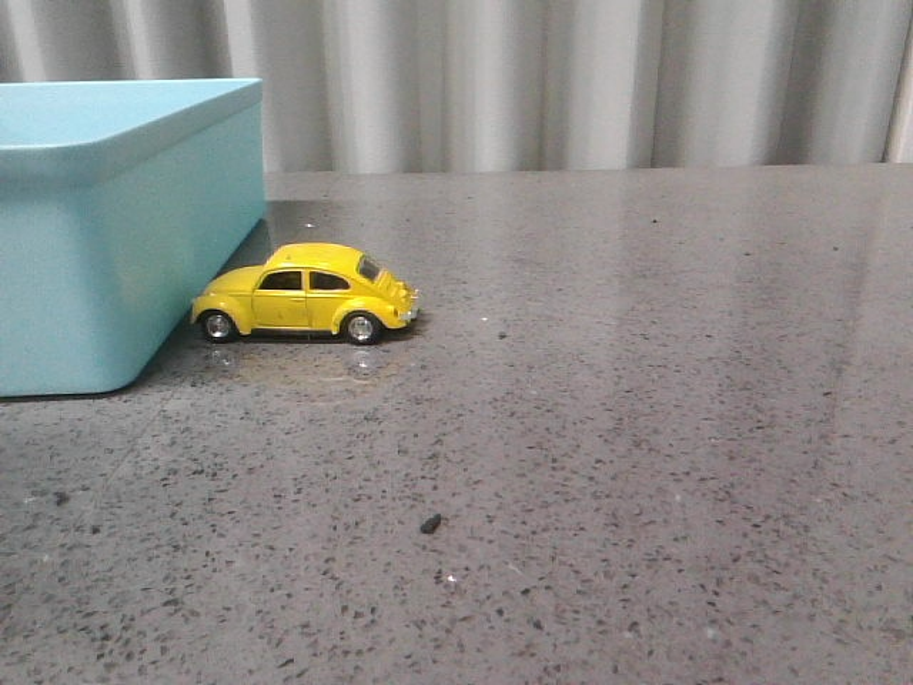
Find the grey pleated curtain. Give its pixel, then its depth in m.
(491, 83), 0.690 m
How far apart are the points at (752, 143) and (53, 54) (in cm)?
70.5
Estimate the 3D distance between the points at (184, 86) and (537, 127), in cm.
39.6
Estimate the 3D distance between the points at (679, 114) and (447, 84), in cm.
25.6
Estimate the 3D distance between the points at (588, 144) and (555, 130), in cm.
6.5
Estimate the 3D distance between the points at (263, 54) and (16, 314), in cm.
50.6
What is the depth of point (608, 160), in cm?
71.7
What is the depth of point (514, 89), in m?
0.704
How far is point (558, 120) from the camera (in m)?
0.772
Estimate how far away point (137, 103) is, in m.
0.530
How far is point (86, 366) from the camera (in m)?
0.279
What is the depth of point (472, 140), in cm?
73.3
